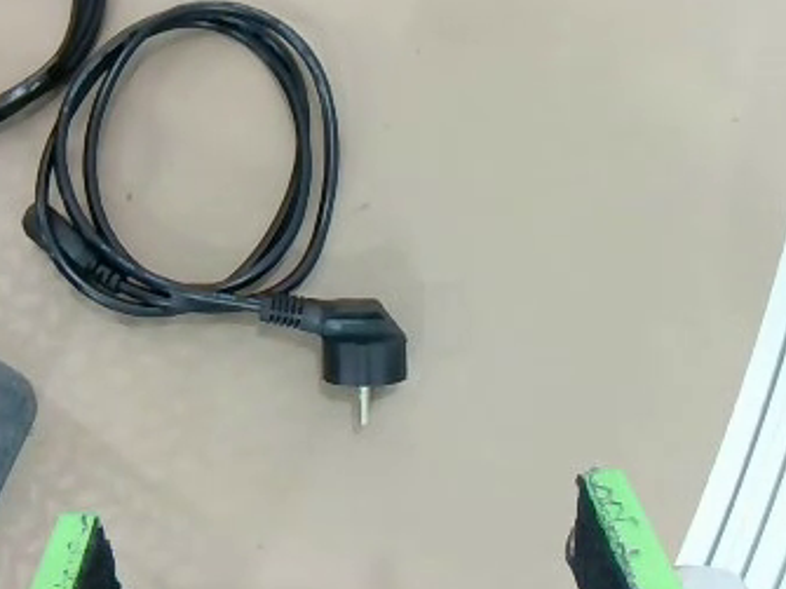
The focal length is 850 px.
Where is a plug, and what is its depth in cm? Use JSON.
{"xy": [362, 357], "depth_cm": 35.5}
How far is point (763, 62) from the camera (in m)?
0.431
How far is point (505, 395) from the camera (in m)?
0.385
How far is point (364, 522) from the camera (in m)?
0.370
